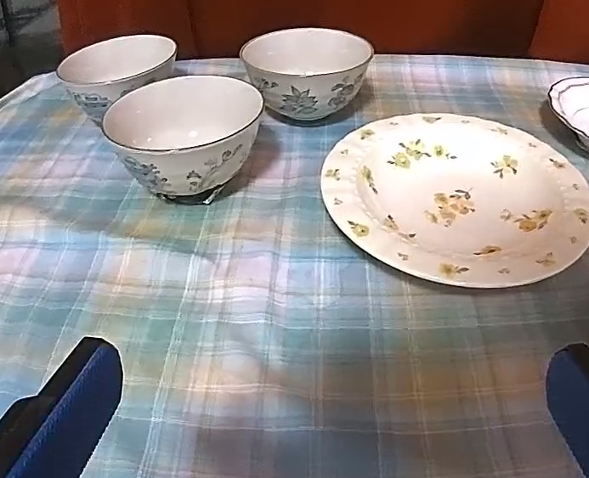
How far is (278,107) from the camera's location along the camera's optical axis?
46.3 cm

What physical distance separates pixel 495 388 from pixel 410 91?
14.31 inches

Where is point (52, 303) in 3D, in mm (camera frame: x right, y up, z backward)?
(-168, -47, -335)

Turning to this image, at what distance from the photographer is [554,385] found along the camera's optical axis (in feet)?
0.33

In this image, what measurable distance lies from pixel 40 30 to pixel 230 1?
1.45m

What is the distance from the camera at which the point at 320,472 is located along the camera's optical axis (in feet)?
0.81

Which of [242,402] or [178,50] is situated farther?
[178,50]

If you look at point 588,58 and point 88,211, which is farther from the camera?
point 588,58

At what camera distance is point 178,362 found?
299mm

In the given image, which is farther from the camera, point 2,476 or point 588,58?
point 588,58

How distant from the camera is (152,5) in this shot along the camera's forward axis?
560 mm

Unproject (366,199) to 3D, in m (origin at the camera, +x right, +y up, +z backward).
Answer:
(0.052, 0.028, -0.374)

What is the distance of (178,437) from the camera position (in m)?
0.26

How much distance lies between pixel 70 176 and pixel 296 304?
25.2cm

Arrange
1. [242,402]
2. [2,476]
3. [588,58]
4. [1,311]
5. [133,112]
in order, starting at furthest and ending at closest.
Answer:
[588,58], [133,112], [1,311], [242,402], [2,476]

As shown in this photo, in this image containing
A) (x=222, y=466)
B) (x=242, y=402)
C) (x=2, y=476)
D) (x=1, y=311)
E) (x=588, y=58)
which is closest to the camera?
(x=2, y=476)

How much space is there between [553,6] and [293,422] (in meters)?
0.55

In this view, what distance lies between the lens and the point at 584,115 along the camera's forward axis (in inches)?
19.16

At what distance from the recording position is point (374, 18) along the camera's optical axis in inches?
22.74

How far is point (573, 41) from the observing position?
0.56 m

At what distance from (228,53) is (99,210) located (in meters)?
0.30

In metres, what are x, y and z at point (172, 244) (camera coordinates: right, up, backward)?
(-0.089, -0.005, -0.372)

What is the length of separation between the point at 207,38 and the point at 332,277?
38.7 centimetres
